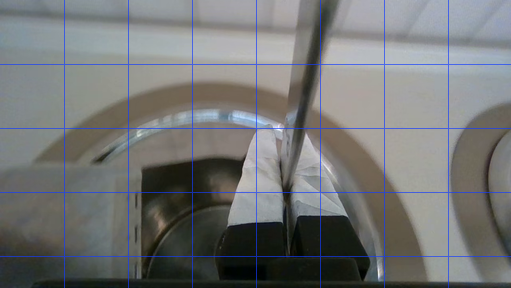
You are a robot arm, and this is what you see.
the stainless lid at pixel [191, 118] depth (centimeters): 23.2
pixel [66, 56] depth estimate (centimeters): 26.6
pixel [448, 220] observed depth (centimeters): 20.2
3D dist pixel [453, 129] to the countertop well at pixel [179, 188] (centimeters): 26.1
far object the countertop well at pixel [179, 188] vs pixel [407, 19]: pixel [407, 19]
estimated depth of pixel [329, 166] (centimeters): 21.8
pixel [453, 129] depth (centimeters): 24.9
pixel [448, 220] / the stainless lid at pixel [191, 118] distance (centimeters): 22.8
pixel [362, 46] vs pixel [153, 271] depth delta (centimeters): 9.9
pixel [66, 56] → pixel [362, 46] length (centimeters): 31.0
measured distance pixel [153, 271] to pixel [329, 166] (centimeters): 15.5
